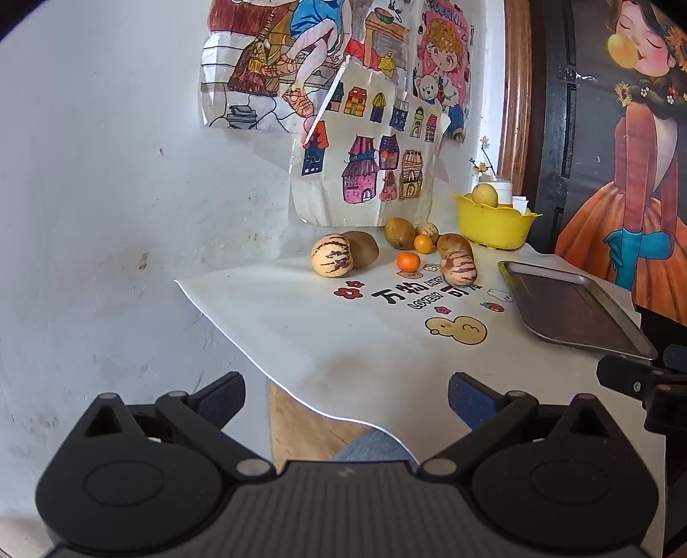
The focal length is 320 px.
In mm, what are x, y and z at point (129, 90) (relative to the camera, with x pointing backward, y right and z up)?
(-214, -220, 209)

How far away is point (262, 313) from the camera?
29.1 cm

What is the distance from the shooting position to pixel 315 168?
421mm

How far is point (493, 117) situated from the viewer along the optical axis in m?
0.684

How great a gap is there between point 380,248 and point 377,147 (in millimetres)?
175

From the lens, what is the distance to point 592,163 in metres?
0.690

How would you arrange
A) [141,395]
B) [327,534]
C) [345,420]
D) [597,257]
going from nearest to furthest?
[327,534] < [345,420] < [141,395] < [597,257]

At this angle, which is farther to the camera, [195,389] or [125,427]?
[195,389]

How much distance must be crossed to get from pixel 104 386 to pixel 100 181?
243mm

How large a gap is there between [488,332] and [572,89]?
0.951 m

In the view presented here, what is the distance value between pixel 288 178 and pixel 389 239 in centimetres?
21.9

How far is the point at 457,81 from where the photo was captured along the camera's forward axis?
585mm

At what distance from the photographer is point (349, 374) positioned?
0.222 m

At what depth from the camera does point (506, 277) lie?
0.442m

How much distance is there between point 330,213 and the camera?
18.00 inches

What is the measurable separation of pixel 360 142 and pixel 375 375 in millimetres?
379

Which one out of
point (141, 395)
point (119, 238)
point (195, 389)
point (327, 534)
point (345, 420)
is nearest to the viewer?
point (327, 534)

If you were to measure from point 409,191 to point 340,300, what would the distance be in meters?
0.350

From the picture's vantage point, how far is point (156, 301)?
32.6cm

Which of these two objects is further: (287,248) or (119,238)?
(287,248)

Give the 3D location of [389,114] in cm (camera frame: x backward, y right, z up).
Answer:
(-47.4, 7.3, 30.9)

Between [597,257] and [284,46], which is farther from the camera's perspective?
[597,257]

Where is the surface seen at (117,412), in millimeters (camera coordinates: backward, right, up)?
(-69, -66, -33)
